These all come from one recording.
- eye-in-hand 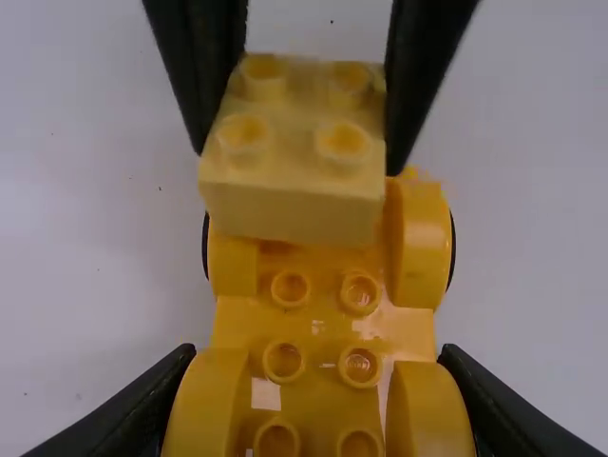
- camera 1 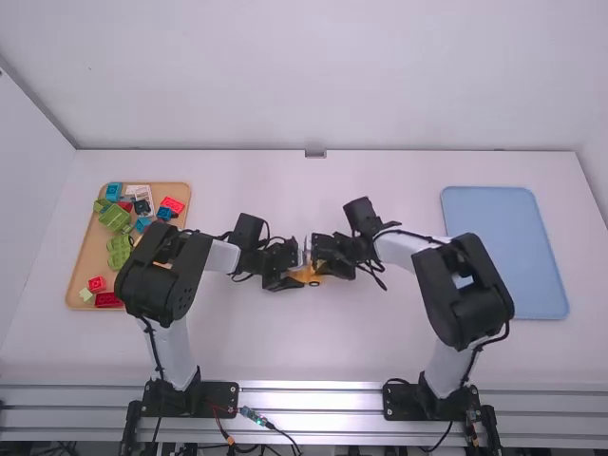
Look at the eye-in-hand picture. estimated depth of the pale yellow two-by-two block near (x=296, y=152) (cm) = 6.7
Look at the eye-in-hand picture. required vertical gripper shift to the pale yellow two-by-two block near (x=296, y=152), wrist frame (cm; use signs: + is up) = +5.6
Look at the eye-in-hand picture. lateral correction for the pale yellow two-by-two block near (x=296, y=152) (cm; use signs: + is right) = -0.3
